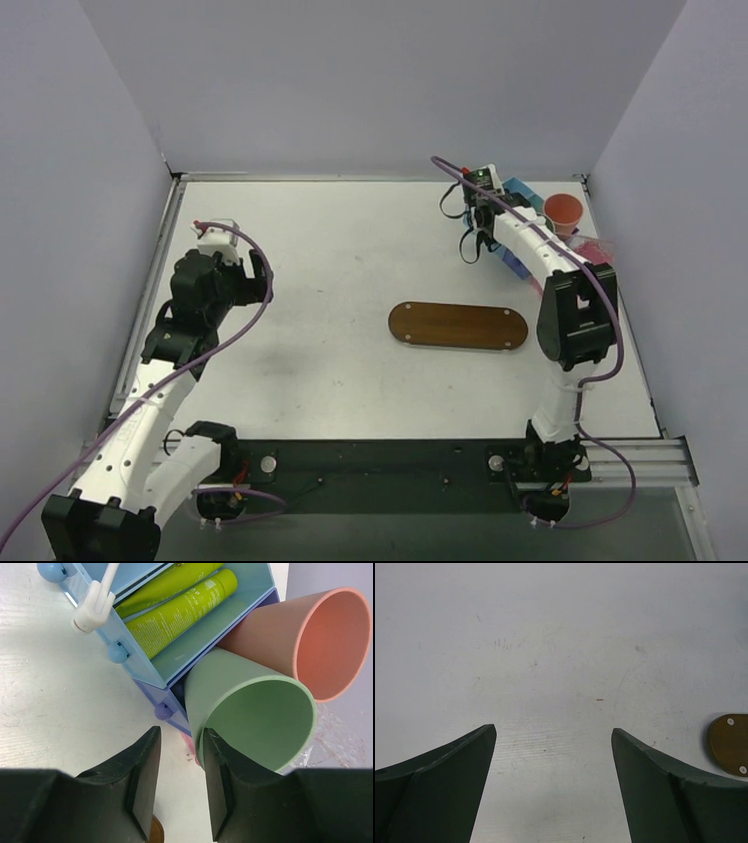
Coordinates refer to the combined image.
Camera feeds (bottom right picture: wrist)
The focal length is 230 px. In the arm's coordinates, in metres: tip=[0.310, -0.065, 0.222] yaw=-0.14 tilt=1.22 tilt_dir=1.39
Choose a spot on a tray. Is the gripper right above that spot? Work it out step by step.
Tray: pixel (730, 744)
Spot straight below the gripper: (541, 761)
Offset right in the picture ~ 0.296 m
Offset up in the picture ~ 0.030 m
Picture right, in the arm's axes = (cos(yaw), sin(yaw)) = (cos(-0.14), sin(-0.14)) = (0.990, -0.140)
Picture up, in the arm's axes = (-sin(yaw), cos(yaw)) = (0.140, 0.990)
Move = offset right * picture right + offset up * picture up = 0.296 * (0.990, -0.140) + 0.030 * (0.140, 0.990) = (0.297, -0.012) m
Goal = tip + move = (0.310, -0.065) + (0.297, -0.012) = (0.607, -0.077) m
Distance to move = sqrt(0.297**2 + (-0.012)**2) = 0.297 m
Lined up (within 0.02 m)? 0.297 >= 0.02, so no
